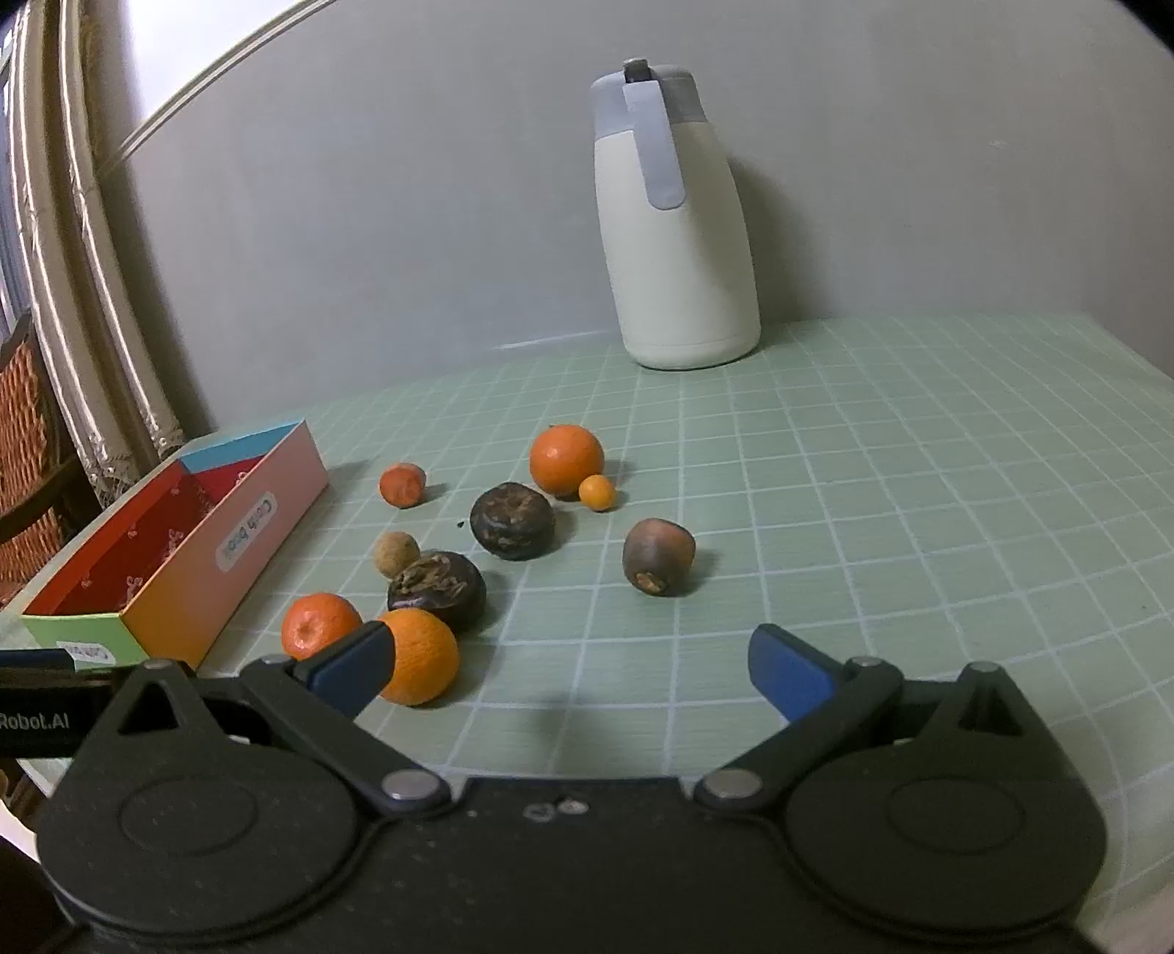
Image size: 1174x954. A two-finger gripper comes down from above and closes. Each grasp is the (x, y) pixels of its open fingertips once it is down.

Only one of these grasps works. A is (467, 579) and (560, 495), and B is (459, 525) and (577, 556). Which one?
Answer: B

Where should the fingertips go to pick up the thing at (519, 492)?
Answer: [[460, 554], [574, 514]]

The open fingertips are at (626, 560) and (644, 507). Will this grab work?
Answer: No

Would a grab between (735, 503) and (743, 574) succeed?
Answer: No

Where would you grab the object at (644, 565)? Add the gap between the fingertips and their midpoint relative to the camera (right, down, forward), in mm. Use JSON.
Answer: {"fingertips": [[587, 564], [744, 574]], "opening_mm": 72, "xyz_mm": [39, 31, 235]}

